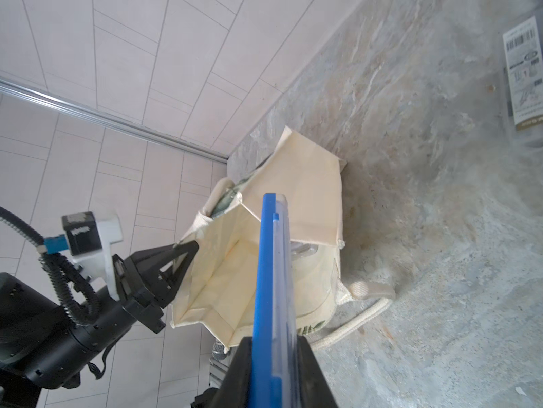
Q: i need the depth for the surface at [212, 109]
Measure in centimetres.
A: 75.0 centimeters.
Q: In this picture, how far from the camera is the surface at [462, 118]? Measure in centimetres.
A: 29.0 centimeters.
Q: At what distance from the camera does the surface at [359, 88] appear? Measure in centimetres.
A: 43.7 centimeters.
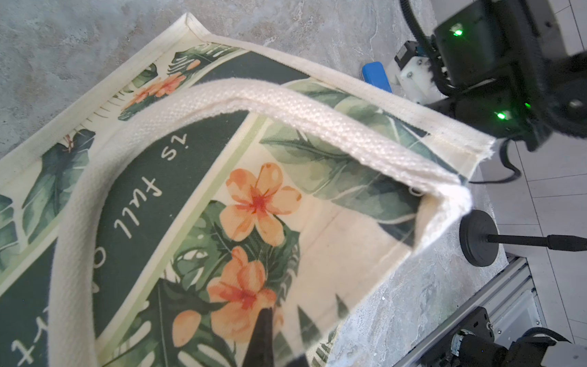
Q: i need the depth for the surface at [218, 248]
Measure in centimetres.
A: 11.9 centimeters.
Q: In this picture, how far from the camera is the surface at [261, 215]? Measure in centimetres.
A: 12.5 centimeters.
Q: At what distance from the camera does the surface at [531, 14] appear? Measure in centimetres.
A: 17.3 centimeters.
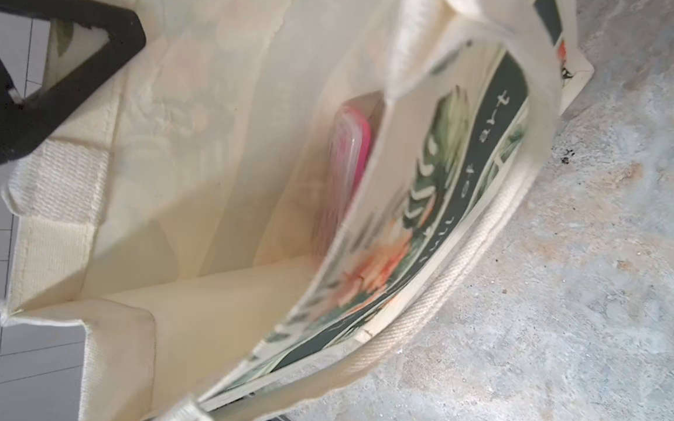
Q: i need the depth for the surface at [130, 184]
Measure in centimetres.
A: 25.7 centimeters.
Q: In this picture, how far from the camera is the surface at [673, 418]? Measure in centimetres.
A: 23.8 centimeters.
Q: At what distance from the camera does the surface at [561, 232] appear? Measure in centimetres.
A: 29.3 centimeters.
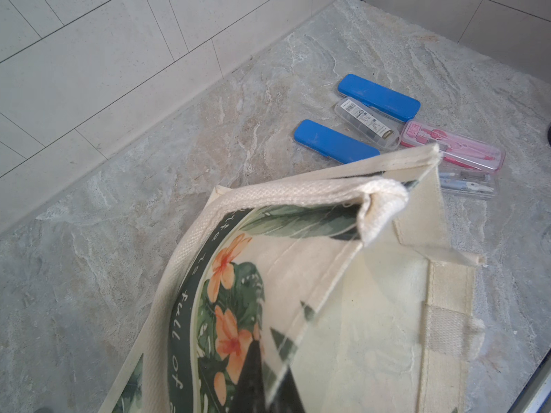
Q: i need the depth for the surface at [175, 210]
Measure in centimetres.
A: 41.7 centimeters.
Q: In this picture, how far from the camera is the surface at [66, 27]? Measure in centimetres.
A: 35.4 centimeters.
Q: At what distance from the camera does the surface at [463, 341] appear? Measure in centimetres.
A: 23.0 centimeters.
